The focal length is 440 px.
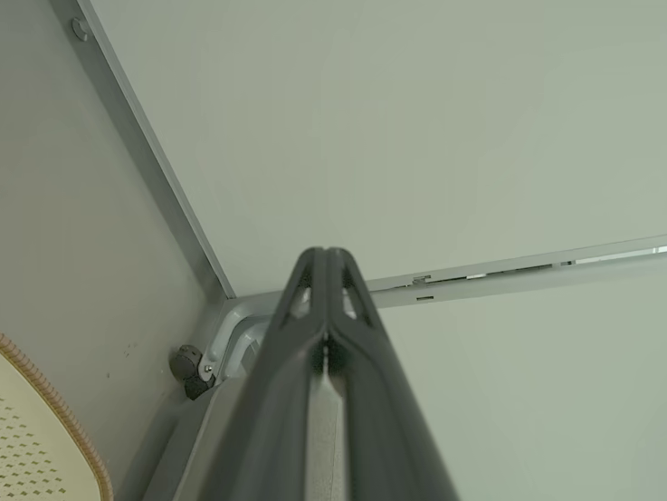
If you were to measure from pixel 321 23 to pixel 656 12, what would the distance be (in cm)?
49.4

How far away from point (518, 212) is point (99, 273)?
30.26 inches

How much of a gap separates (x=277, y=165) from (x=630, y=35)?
59.3 centimetres

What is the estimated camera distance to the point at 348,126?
78.2cm

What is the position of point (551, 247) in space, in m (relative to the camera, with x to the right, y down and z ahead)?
(0.430, -0.005, 0.888)

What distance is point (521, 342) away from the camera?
99.9cm

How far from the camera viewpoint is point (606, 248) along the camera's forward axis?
2.891 ft

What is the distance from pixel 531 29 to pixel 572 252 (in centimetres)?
43.1

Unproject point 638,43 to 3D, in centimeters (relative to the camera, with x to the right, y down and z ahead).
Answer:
(46.3, -31.4, 68.7)

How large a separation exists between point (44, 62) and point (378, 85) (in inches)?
21.98

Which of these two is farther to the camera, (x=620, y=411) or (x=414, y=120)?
(x=620, y=411)

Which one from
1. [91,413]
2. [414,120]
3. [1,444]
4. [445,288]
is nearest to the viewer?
[1,444]

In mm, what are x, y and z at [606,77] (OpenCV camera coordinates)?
(431, -273, 715)

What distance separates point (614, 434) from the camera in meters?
1.136

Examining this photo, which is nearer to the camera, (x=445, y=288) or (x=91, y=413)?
(x=91, y=413)

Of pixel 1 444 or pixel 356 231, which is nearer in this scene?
pixel 1 444

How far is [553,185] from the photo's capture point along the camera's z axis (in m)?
0.818

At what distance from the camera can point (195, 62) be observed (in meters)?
0.736

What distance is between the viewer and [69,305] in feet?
2.178

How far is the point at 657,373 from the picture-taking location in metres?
1.018

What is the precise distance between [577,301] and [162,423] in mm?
874

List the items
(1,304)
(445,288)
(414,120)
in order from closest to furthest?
(1,304)
(414,120)
(445,288)

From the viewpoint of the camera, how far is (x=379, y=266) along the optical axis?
933 millimetres
